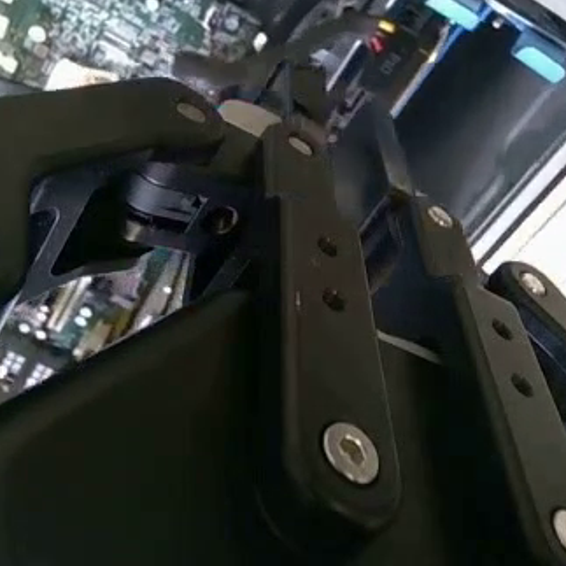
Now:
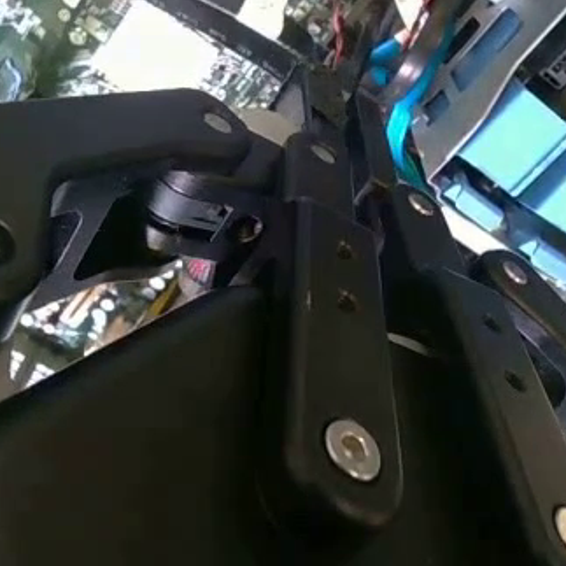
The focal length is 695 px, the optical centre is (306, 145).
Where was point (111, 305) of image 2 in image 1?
[89, 312]
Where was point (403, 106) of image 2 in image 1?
hidden
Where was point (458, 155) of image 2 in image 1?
hidden
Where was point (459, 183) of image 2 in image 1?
hidden
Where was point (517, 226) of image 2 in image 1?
hidden
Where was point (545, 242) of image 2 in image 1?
hidden
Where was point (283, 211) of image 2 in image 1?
on the gripper
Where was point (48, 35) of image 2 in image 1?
out of view
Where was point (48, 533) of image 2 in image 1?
on the gripper
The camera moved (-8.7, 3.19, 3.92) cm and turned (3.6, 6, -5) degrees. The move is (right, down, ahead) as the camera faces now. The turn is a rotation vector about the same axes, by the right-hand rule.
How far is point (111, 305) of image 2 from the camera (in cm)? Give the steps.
In image 1: (89, 312)
Lens distortion: small
Corrected for the turn = (89, 312) rotated by (-3.6, -6, 5) degrees = (-15, 343)
Parallax in x = -15 - 111 = -126 px
Pixels from centre = -15 - 306 = -321 px
Depth = (focal length * move right - pixels from centre * move ahead) / parallax = (695 * (-8.7) - (-321) * 3.92) / (-126) = (-6046.5 - (-1258.32)) / (-126) = -4788.18 / (-126) = 38.0 cm
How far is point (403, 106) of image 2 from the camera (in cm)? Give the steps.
In image 1: hidden, so can't triangulate
Estimated depth: about 23.8 cm
